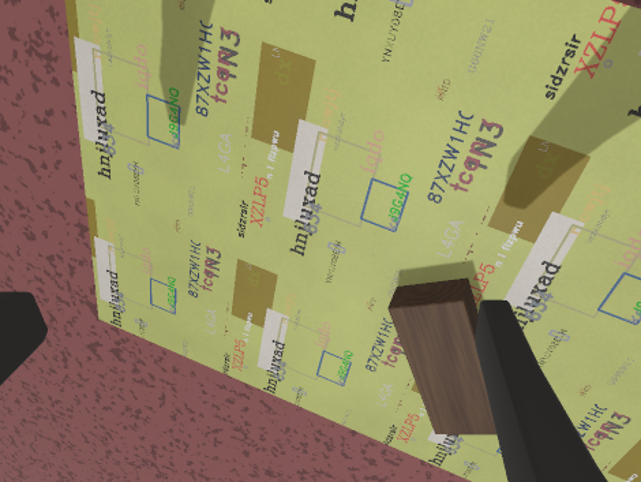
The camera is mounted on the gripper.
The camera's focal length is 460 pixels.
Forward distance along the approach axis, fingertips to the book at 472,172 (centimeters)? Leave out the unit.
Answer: 3.1
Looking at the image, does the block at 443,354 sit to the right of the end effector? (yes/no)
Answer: Yes
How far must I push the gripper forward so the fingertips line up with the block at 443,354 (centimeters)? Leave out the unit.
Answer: 2.2
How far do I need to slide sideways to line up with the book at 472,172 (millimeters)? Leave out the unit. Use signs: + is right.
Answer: +46
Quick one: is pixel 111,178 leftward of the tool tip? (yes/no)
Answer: Yes
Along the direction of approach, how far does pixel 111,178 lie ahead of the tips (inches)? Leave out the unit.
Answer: 2.3
